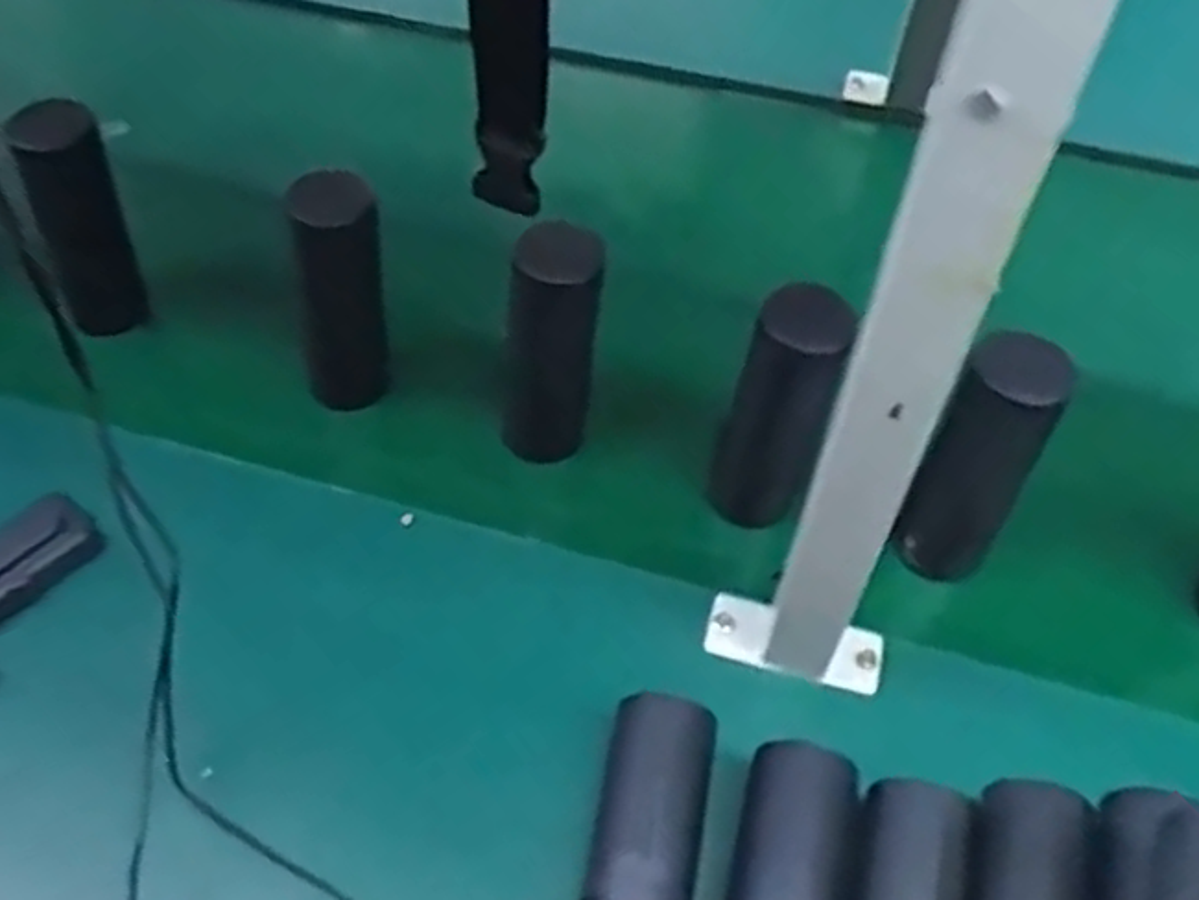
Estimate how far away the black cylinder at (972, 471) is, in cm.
66.3
